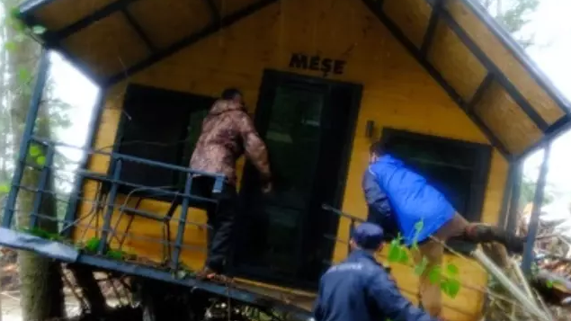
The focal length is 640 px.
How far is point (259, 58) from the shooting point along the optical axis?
25.7 ft

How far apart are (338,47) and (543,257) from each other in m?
6.11

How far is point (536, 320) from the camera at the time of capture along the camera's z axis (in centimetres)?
443

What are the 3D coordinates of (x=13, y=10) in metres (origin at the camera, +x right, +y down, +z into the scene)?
(-2.60, -1.43, 6.33)

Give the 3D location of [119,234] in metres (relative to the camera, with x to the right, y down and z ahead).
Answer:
(-1.89, 0.84, 7.34)

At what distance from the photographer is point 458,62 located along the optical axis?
6746mm

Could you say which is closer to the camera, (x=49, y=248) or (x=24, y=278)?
(x=49, y=248)

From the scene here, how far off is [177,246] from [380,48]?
3.37m

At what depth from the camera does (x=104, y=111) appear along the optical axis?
7.80m

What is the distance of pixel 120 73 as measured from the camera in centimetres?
782

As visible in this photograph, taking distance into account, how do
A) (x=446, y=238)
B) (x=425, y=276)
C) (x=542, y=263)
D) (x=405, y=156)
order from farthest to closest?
(x=542, y=263)
(x=405, y=156)
(x=446, y=238)
(x=425, y=276)

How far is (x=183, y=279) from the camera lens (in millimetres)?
6381

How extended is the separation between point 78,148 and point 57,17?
1.33 m

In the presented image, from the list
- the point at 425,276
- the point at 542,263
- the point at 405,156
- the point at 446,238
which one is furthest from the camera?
the point at 542,263

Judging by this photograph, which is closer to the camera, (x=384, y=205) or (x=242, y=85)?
(x=384, y=205)

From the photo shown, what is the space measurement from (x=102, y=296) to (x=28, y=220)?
1.25m

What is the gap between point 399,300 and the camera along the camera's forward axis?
186 inches

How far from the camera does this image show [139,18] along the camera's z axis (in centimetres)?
717

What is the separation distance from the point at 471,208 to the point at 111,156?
389cm

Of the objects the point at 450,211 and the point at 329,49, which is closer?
the point at 450,211

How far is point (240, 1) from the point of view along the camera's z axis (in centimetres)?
774

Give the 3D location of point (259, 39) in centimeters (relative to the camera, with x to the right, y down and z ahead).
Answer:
(-31, -146, 788)

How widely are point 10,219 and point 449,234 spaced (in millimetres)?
4415
